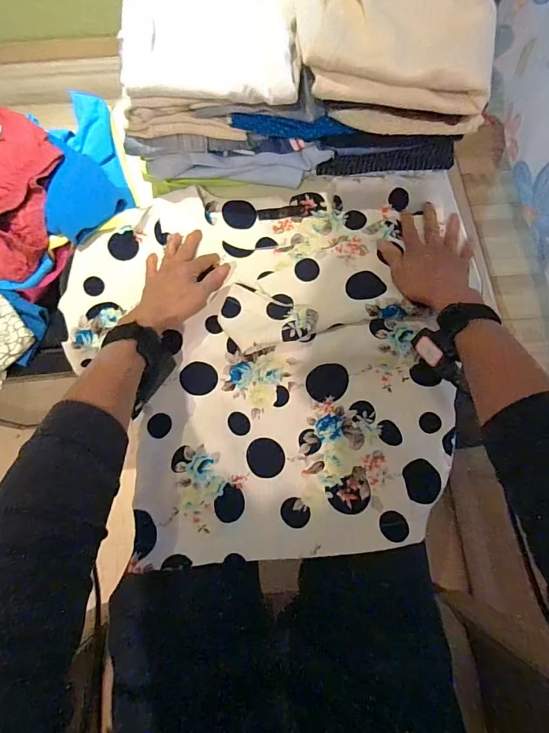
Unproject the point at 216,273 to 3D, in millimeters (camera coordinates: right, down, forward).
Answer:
(-76, -122, 501)

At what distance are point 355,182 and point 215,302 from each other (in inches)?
11.18

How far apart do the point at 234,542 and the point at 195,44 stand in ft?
1.909

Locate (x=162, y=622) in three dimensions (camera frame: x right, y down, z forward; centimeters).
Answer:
(-11.7, 26.5, 41.5)

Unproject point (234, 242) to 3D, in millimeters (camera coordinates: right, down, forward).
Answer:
(-60, -184, 565)

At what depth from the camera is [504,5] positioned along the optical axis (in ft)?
3.416

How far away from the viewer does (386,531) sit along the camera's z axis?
478 mm

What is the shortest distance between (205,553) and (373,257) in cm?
44.2

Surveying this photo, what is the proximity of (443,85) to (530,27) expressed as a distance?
3.041 feet

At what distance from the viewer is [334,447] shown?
0.531m

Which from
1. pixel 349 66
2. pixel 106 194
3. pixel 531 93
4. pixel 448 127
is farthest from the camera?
pixel 531 93

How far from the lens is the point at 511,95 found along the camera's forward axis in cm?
110.2

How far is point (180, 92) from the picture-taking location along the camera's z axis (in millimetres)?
415

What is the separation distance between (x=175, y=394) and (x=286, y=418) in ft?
0.525

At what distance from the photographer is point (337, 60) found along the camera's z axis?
0.405 meters

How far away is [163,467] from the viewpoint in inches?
19.88

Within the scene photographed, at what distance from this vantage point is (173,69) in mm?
417

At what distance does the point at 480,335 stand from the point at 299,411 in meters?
0.246

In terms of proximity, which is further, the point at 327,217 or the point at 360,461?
the point at 327,217

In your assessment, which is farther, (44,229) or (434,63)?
(44,229)

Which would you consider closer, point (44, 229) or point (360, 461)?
point (360, 461)

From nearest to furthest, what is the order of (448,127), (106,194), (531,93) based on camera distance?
(448,127)
(106,194)
(531,93)

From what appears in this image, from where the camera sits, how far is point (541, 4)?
946 mm
